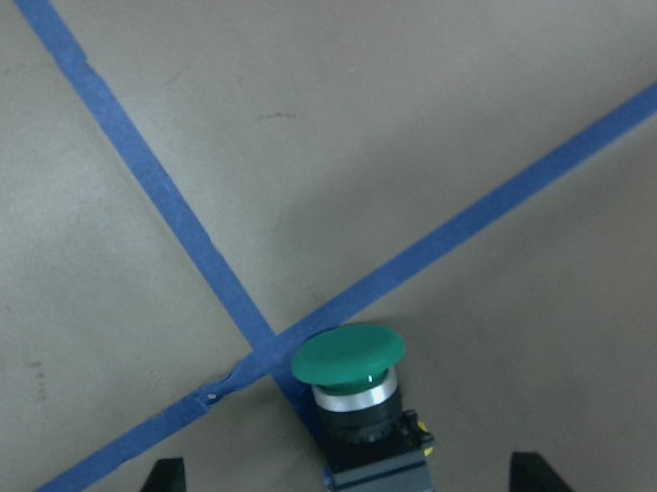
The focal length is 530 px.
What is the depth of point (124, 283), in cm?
19.1
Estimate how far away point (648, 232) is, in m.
0.20
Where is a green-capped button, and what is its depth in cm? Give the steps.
Location: (348, 359)
Edge pixels: (296, 377), (403, 341)
Apparent size = √((403 − 296)² + (377 − 341)²) = 113 px
Real size ≈ 3.7 cm
Distance = focal length × real size ÷ apparent size = 530 × 3.7 ÷ 113 = 17.4 cm
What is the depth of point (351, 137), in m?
0.19
